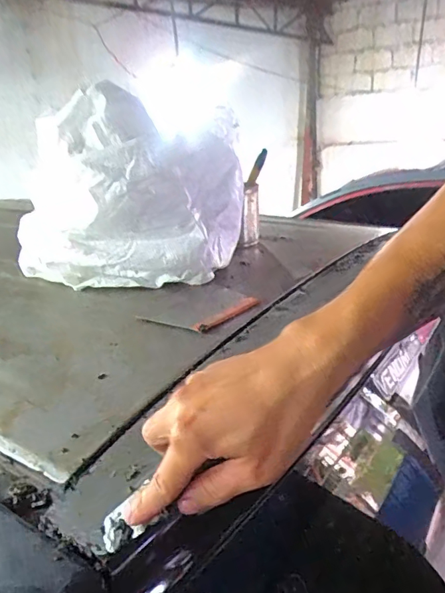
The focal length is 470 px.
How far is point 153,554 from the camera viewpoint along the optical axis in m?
0.320

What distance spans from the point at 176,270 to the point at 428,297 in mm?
441

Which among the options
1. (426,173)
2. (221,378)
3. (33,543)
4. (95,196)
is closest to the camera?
(221,378)

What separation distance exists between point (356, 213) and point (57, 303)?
199.7cm

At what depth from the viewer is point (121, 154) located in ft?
2.047

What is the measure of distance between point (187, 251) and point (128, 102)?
21.2 cm

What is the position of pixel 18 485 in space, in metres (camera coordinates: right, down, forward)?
(-0.165, 0.153, 0.380)

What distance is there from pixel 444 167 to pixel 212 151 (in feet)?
6.904

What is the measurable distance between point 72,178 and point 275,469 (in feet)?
1.630

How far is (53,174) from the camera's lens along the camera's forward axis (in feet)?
2.185

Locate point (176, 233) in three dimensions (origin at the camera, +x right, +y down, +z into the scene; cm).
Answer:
(-6.6, -8.9, 67.6)

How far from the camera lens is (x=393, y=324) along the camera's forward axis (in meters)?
0.289

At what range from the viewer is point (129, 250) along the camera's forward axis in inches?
27.02

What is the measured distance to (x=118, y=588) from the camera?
310mm

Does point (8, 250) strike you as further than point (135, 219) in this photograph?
Yes

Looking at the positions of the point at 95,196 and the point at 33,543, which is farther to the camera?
the point at 95,196

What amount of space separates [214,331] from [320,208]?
84.33 inches

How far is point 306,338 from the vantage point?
28.3 centimetres

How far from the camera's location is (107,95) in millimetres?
619

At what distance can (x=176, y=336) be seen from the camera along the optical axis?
55.9 centimetres

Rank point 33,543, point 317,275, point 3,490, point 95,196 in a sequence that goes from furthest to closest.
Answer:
point 317,275
point 95,196
point 3,490
point 33,543

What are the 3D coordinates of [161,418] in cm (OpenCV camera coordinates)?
(-4.0, 8.0, 30.8)

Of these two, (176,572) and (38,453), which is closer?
(176,572)
